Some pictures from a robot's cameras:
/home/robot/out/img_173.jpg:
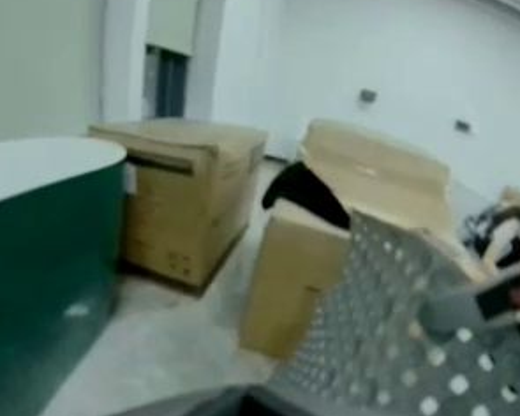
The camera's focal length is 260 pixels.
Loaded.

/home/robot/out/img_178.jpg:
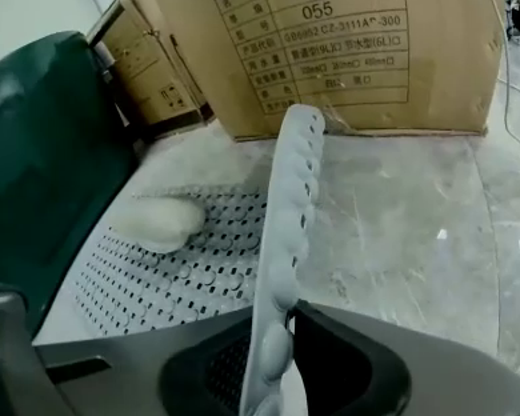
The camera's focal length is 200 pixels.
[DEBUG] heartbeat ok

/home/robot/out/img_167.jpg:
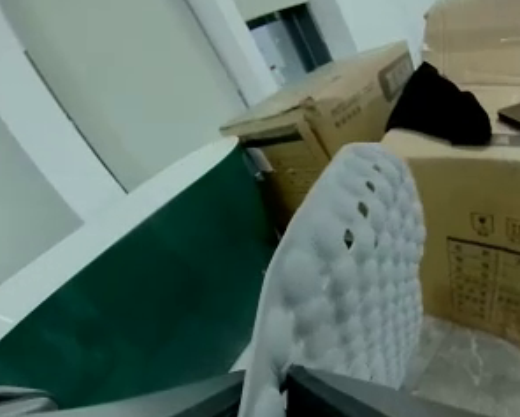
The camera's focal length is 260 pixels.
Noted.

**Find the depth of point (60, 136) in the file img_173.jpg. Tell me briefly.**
I'd say 40.3 in.

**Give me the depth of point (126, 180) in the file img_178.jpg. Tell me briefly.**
It's 26.0 in away.

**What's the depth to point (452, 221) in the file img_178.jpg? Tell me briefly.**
The depth is 7.0 in.

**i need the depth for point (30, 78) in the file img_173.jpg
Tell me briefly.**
Looks like 32.2 in.

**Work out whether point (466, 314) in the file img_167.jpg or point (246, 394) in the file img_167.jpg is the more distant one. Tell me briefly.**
Point (466, 314) in the file img_167.jpg is the more distant one.

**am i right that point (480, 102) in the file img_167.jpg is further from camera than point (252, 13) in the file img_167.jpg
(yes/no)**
no

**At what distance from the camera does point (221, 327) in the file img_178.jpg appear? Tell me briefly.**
The camera is 3.1 in from point (221, 327) in the file img_178.jpg.

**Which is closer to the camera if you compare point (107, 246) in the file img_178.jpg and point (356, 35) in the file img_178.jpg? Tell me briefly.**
Point (356, 35) in the file img_178.jpg, by the look of it.

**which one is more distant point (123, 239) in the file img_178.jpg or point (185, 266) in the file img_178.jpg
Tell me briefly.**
That would be point (123, 239) in the file img_178.jpg.

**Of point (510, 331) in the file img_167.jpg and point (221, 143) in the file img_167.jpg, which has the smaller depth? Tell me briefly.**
Point (510, 331) in the file img_167.jpg, by the look of it.

